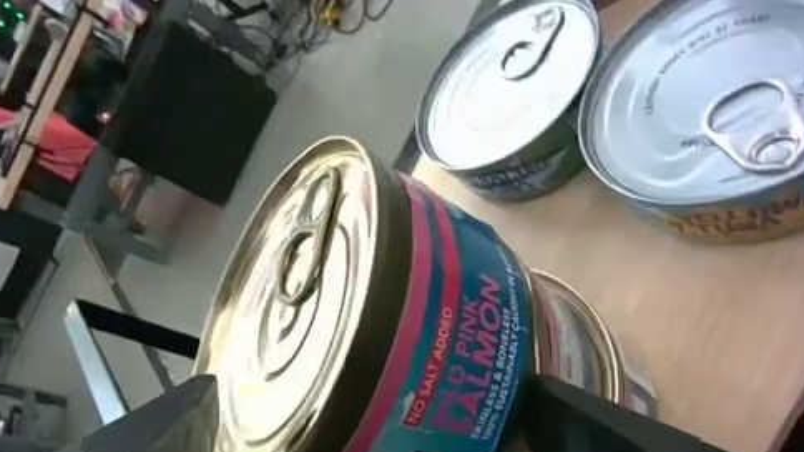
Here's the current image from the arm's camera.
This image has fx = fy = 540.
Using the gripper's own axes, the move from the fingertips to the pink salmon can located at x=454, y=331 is 0.6 in to the right, 0.6 in up and 0.1 in back.
